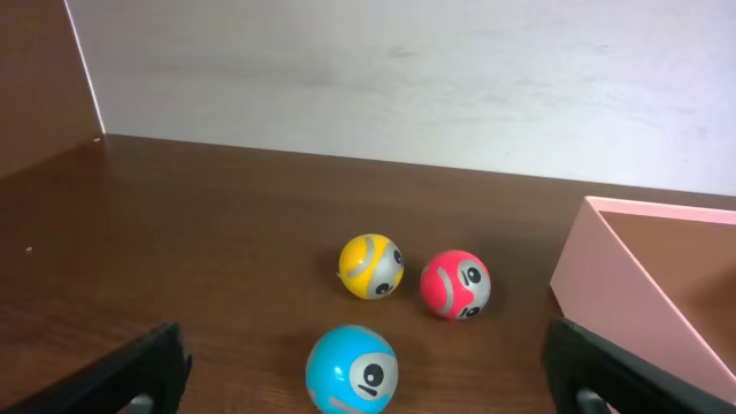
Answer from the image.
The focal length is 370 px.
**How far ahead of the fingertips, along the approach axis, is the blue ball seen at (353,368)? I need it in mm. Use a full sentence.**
Projected onto the approach axis, the distance from the fingertips to the blue ball seen at (353,368) comes to 85 mm.

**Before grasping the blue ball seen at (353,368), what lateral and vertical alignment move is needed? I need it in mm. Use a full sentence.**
To aim the arm at the blue ball seen at (353,368), jog it 9 mm left and 109 mm down.

